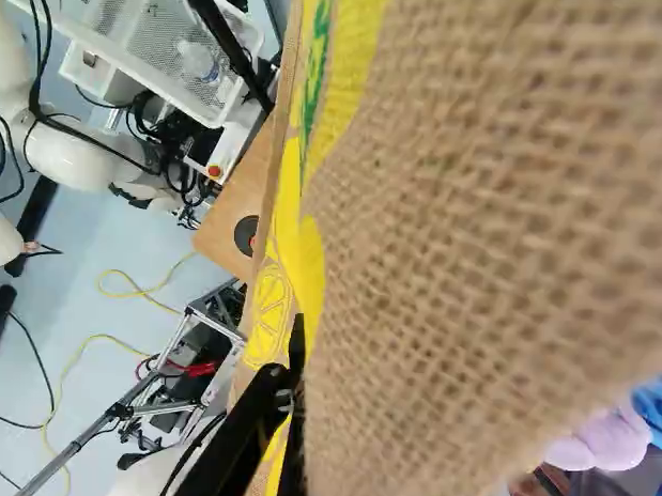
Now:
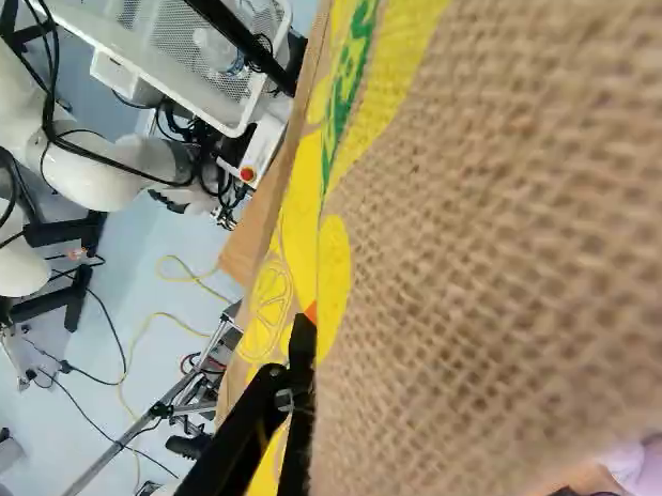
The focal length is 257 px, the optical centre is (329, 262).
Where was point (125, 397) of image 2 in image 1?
[50, 440]
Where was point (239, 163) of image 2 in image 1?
[206, 161]
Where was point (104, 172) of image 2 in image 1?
[87, 152]
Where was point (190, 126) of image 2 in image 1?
[154, 129]
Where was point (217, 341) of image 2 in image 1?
[177, 342]
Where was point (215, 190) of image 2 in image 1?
[179, 188]
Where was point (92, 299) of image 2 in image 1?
[14, 326]
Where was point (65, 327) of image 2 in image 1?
out of view
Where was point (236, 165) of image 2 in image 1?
[204, 163]
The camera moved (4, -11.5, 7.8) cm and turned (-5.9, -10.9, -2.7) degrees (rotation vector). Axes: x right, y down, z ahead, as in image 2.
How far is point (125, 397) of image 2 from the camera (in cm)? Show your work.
In image 1: (50, 440)
Lens distortion: too large to triangulate
Depth ≈ 179.9 cm
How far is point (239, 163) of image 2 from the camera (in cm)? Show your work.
In image 1: (206, 161)
Lens distortion: small
Without the rotation = (206, 161) rotated by (5.9, 10.9, 2.7) degrees = (263, 133)
Disparity in y = 133 − 163 = -30 px
Pixels from centre = 133 − 262 = -129 px
Depth = (focal length × move down − pixels from centre × move ahead) / disparity = (257 × (-11.5) − (-129) × 7.8) / (-30) = (-2955.5 − (-1006.2)) / (-30) = -1949.3 / (-30) = 65.0 cm
